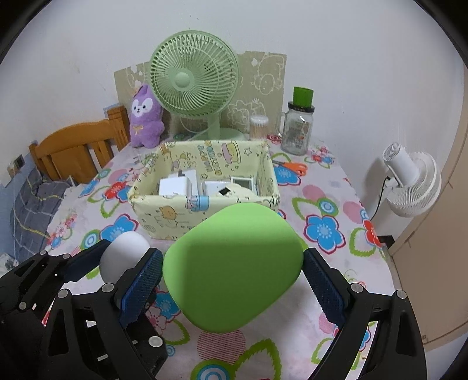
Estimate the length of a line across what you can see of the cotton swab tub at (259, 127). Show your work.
Actual span ≈ 5.4 cm
Endpoints: (249, 127), (268, 128)
Span in pixels = √((268 − 249)² + (128 − 127)²) = 19 px
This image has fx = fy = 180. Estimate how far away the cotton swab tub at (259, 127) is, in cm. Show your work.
Depth = focal length × actual span / span in pixels = 180 × 5.4 / 19 = 51.2 cm
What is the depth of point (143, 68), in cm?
43.2
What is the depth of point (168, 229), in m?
0.243
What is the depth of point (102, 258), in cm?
11.5
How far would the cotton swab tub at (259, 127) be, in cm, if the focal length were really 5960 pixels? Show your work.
Depth = focal length × actual span / span in pixels = 5960 × 5.4 / 19 = 1693.9 cm
